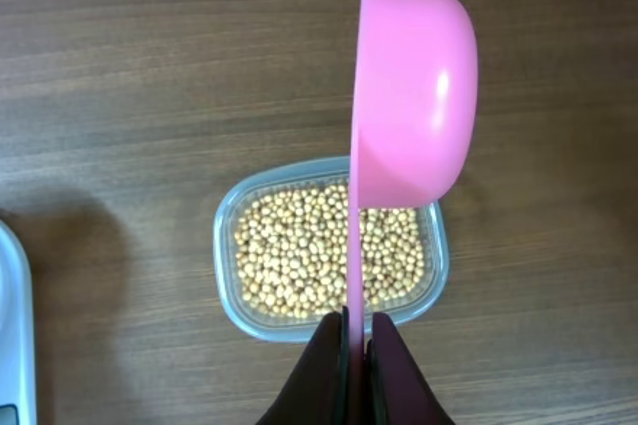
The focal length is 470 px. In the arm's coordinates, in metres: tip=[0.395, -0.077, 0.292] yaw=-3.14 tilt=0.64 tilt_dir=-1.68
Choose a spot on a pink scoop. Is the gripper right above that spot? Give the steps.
Pink scoop: pixel (413, 93)
Where the gripper would land: (330, 283)
Offset right in the image ≈ 0.013 m
Offset up in the image ≈ 0.054 m
Image right, in the arm's axes = (cos(yaw), sin(yaw)) = (cos(-3.14), sin(-3.14)) = (-1.000, -0.002)
Image up, in the arm's axes = (-sin(yaw), cos(yaw)) = (0.002, -1.000)
Move = offset right × image right + offset up × image up = 0.013 × (-1.000, -0.002) + 0.054 × (0.002, -1.000) = (-0.013, -0.054) m
Goal = tip + move = (0.395, -0.077) + (-0.013, -0.054) = (0.382, -0.131) m
Distance to move = √((-0.013)² + (-0.054)²) = 0.056 m
Lined up (within 0.02 m)? 0.056 ≥ 0.02, so no
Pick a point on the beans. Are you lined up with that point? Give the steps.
Beans: pixel (312, 251)
Where the gripper would land: (330, 283)
Offset right in the image ≈ -0.014 m
Offset up in the image ≈ 0.022 m
Image right, in the arm's axes = (cos(yaw), sin(yaw)) = (cos(-3.14), sin(-3.14)) = (-1.000, -0.002)
Image up, in the arm's axes = (-sin(yaw), cos(yaw)) = (0.002, -1.000)
Move = offset right × image right + offset up × image up = -0.014 × (-1.000, -0.002) + 0.022 × (0.002, -1.000) = (0.014, -0.022) m
Goal = tip + move = (0.395, -0.077) + (0.014, -0.022) = (0.409, -0.099) m
Distance to move = √(0.014² + (-0.022)²) = 0.026 m
Lined up (within 0.02 m)? 0.026 ≥ 0.02, so no
